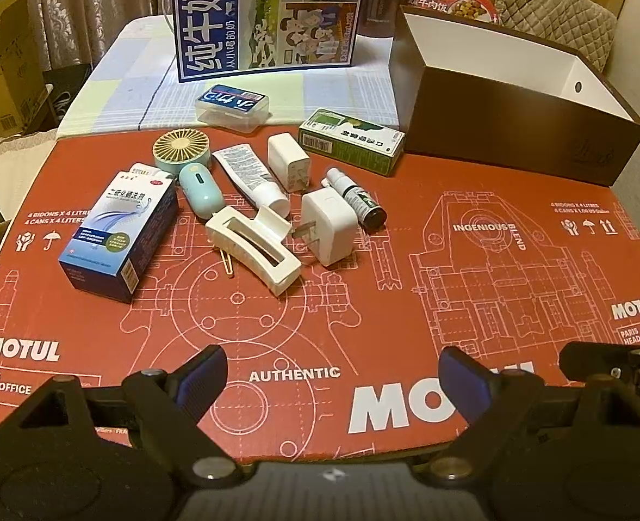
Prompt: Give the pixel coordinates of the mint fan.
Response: (181, 152)

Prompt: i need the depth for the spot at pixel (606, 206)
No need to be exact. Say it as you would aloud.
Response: forty-six centimetres

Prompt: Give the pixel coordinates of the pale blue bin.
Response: not in the image

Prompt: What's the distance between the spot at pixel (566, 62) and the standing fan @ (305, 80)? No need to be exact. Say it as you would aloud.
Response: not found

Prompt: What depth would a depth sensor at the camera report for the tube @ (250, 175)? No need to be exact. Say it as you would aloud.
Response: forty-one centimetres

